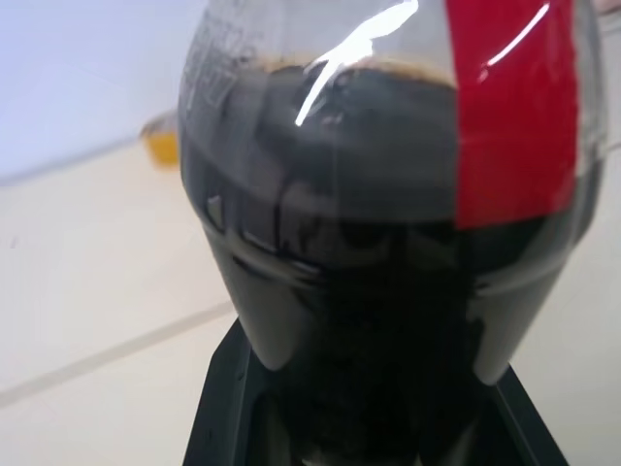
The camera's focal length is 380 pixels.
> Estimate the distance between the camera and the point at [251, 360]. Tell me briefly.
Close to 65 mm.
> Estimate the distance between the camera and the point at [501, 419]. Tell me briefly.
Close to 62 mm.
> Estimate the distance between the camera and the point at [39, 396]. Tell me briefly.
Close to 220 mm.
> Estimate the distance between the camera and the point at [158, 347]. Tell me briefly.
Close to 232 mm.
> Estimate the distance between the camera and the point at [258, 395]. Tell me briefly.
Close to 62 mm.
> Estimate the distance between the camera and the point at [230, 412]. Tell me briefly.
Close to 60 mm.
